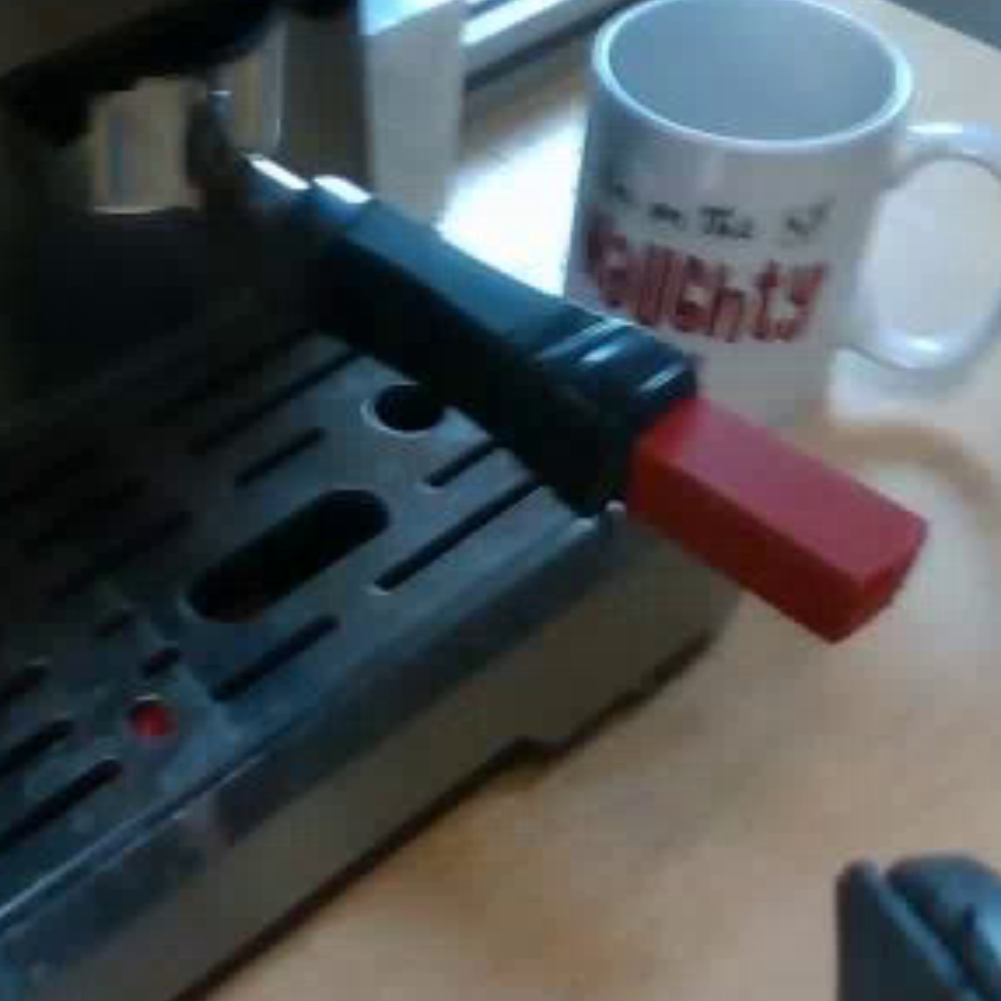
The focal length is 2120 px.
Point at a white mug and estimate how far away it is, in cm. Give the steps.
Location: (708, 239)
Opposite edges: (591, 69), (981, 348)
Size in the image = sqrt((981 - 591)^2 + (348 - 69)^2) = 480 px
Real size: about 13.5 cm
Distance = focal length * real size / size in the image = 2120 * 13.5 / 480 = 59.6 cm
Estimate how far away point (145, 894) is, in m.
0.409
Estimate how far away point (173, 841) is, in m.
0.416
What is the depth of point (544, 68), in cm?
72.7
